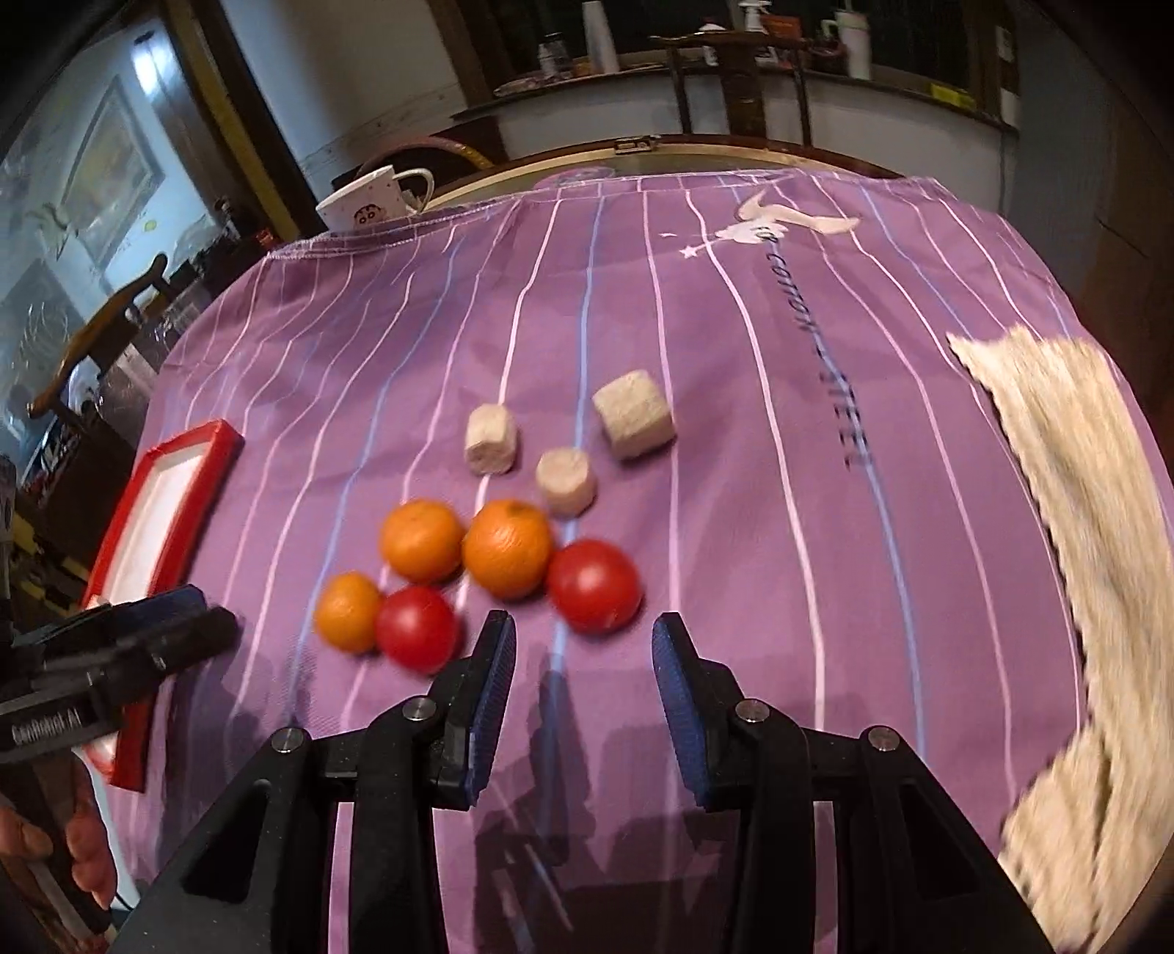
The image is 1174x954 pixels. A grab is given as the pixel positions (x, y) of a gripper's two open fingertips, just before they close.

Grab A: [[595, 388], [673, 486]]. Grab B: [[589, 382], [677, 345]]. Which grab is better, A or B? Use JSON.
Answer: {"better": "A", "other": "misses"}

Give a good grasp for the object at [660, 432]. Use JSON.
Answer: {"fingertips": [[583, 451], [685, 409]]}

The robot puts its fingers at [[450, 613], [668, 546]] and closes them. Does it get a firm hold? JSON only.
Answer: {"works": false, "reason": "blocked"}

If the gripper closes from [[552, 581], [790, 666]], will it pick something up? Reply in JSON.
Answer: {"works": false, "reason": "finger_hits_object"}

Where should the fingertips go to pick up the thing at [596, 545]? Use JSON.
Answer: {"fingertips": [[460, 549], [668, 630]]}

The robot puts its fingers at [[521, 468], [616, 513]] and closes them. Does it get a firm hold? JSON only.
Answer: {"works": true}

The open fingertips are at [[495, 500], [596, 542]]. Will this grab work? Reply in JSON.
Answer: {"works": false, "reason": "slips"}

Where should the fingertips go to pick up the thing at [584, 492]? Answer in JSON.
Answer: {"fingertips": [[514, 482], [630, 489]]}

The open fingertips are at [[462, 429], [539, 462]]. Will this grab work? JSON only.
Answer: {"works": true}

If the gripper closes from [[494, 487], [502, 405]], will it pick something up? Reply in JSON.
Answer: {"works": true}

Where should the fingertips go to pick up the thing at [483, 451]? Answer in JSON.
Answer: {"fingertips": [[458, 451], [542, 437]]}

